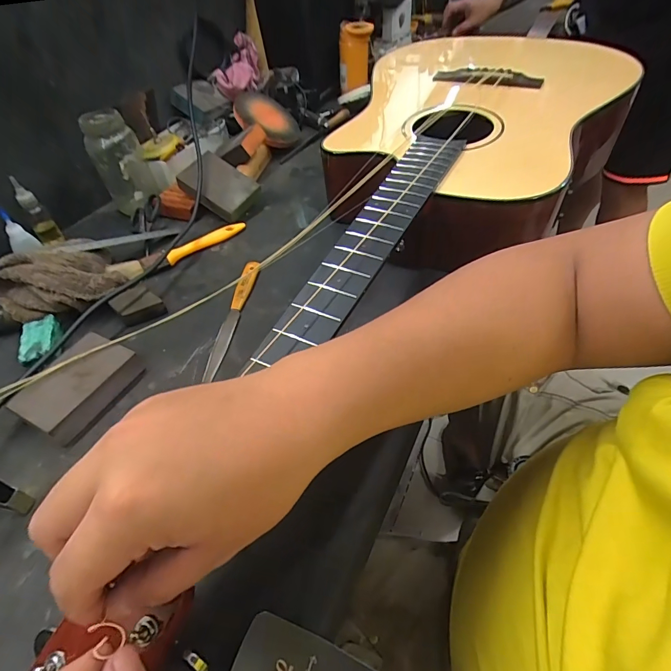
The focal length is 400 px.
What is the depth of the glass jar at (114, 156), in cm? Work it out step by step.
Edges: (82, 114), (133, 216)
Actual span ≈ 16.9 cm
Span in pixels = sqrt((133 - 82)^2 + (216 - 114)^2) = 114 px
Distance from the camera = focal length * actual span / span in pixels = 400 * 16.9 / 114 = 59.3 cm
